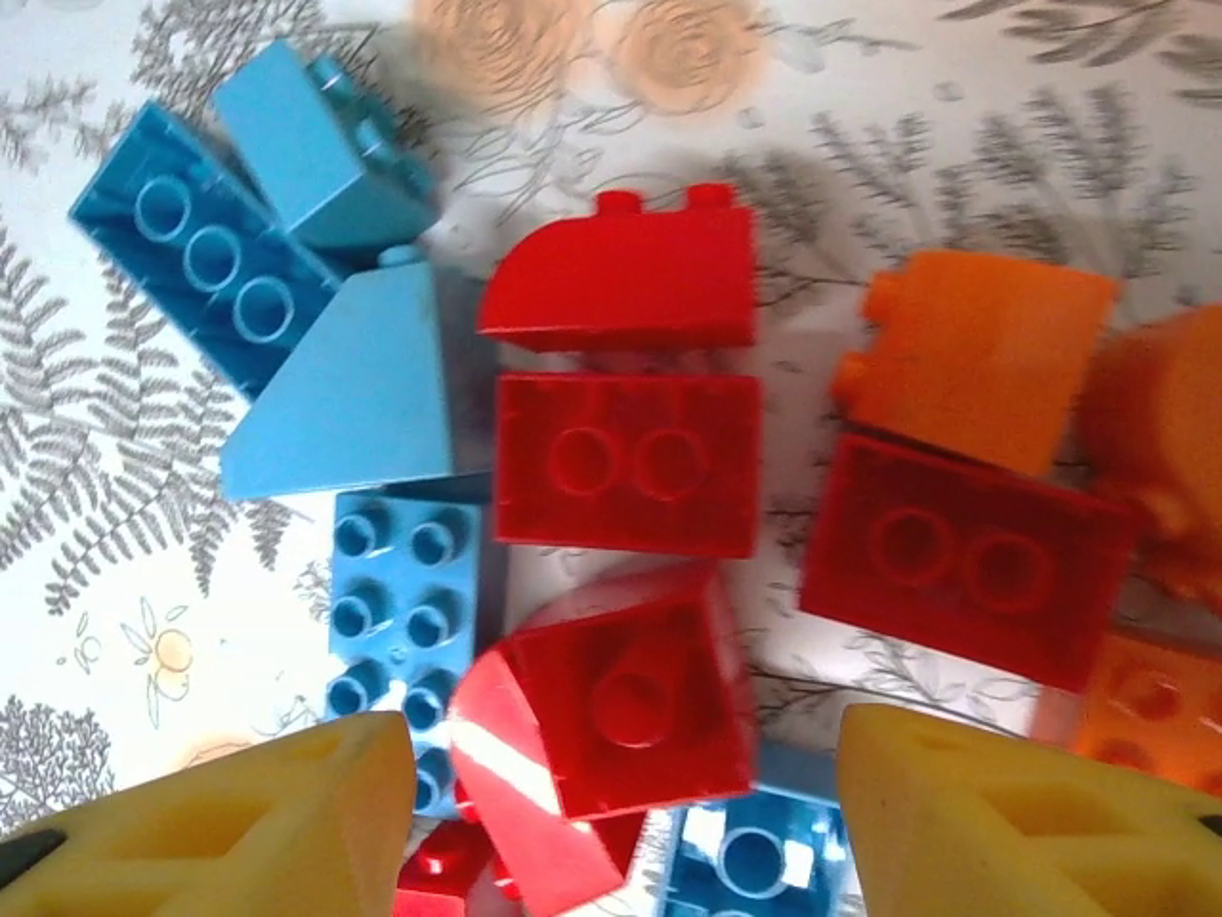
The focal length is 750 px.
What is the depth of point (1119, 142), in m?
0.14
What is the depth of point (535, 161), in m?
0.16
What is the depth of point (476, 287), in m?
0.15
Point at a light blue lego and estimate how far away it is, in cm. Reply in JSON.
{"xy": [312, 134], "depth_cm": 13.5}
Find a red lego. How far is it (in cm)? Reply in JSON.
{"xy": [986, 564], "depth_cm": 12.5}
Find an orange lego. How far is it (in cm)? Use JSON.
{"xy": [974, 371], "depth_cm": 11.8}
